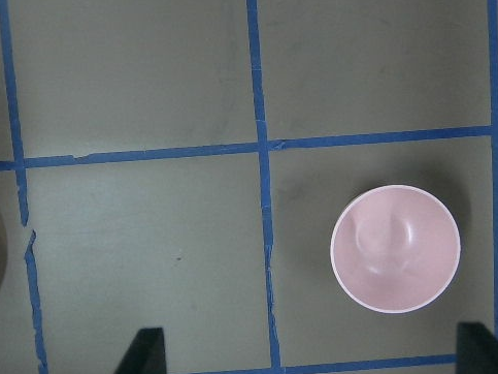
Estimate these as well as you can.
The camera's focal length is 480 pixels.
Would cropping away the left half of this picture keep the bowl at (395, 247) in view?
yes
Pulling the bowl at (395, 247) to centre it in the picture: is the trailing edge its right or left side?
right
